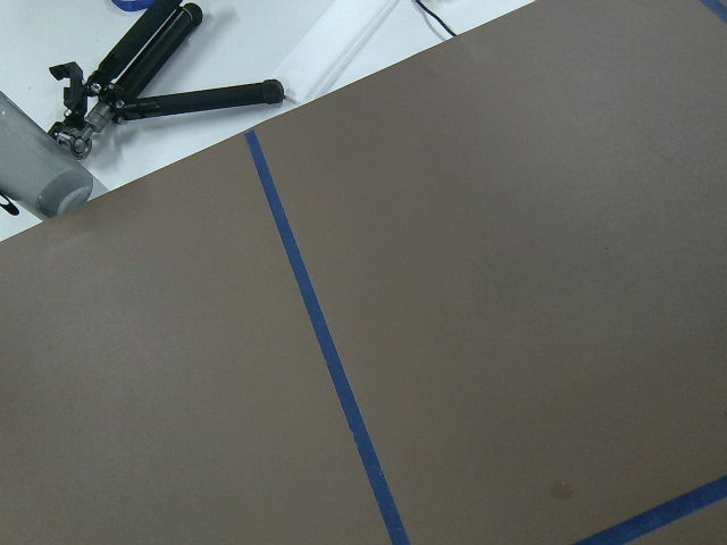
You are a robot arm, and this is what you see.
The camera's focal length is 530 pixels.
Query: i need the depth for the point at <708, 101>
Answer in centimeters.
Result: 40.0 centimeters.
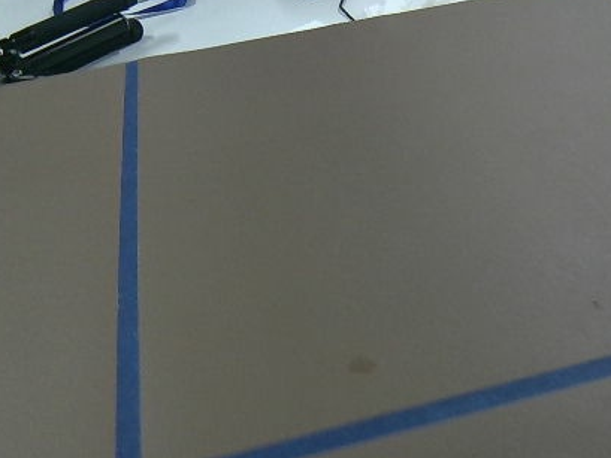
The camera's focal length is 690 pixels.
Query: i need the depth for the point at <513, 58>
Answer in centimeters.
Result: 50.4 centimeters.
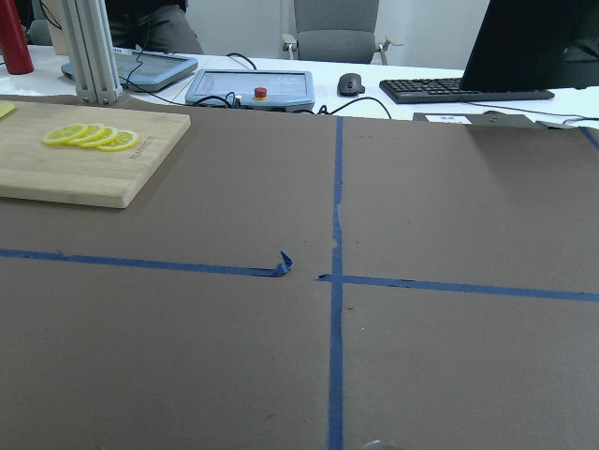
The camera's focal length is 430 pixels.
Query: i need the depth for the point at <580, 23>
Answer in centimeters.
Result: 72.0 centimeters.
